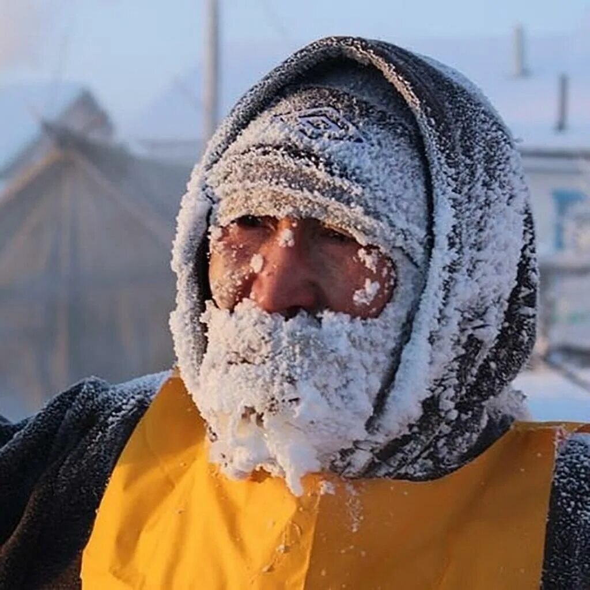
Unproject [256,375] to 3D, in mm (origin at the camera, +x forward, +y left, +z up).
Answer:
(1256, 42, -88)

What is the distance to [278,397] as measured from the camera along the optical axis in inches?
49.1

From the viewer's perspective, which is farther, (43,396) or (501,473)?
(43,396)

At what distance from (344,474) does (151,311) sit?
22.5ft

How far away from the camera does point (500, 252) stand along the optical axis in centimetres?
135

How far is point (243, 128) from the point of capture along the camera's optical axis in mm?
1456

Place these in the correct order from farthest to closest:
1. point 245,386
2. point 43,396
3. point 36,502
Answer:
point 43,396
point 36,502
point 245,386

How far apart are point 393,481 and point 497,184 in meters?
0.38

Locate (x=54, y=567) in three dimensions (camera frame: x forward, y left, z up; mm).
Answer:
(1533, 321, -363)

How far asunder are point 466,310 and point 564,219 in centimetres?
1634

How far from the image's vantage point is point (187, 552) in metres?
1.38

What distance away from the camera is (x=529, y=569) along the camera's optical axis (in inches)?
51.1

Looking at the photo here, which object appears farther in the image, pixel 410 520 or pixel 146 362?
pixel 146 362

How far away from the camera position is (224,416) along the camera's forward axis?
129cm

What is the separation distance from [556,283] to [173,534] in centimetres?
1424

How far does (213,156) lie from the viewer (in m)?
1.47

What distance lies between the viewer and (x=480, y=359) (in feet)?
4.42

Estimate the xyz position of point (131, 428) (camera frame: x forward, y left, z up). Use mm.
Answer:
(1603, 229, -186)

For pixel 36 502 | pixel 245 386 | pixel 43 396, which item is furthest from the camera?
pixel 43 396

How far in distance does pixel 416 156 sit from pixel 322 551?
470 millimetres

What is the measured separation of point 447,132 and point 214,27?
35.2ft

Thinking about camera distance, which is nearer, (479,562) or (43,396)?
(479,562)

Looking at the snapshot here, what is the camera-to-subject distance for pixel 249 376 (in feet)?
4.13
